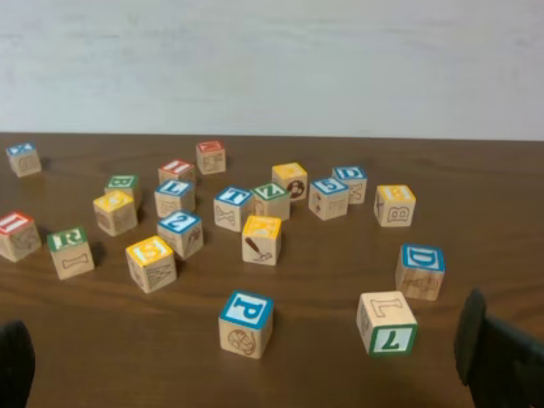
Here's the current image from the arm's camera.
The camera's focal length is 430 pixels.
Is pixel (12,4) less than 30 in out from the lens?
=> yes
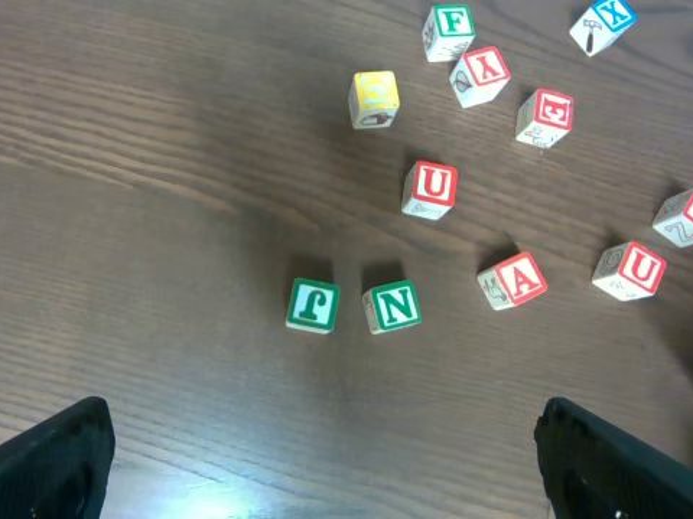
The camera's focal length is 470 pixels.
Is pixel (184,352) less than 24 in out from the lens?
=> yes
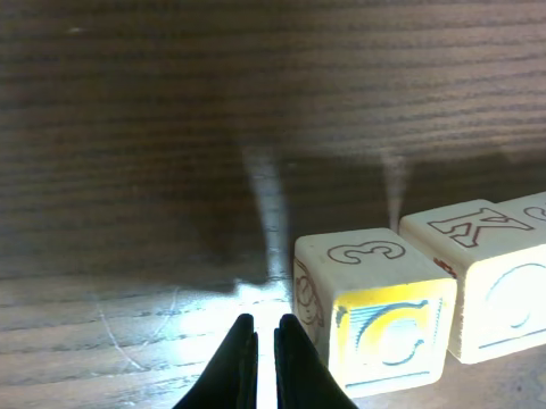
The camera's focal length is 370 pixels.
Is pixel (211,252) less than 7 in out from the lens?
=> yes
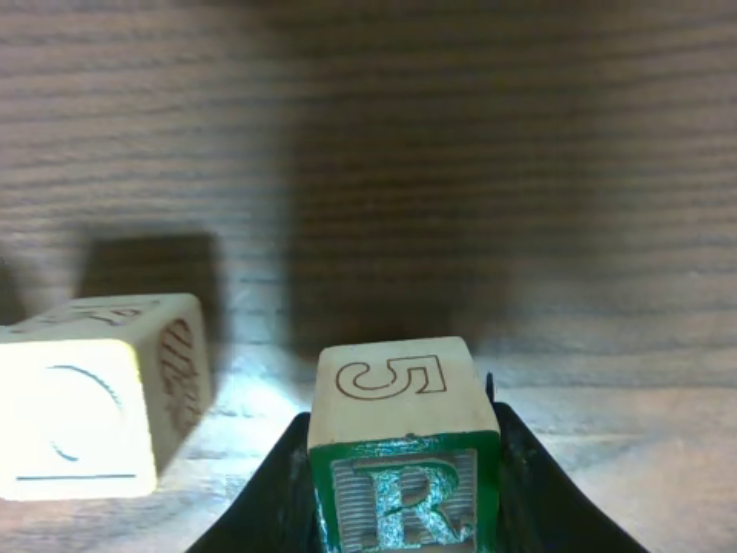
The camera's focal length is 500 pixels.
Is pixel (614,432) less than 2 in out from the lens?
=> no
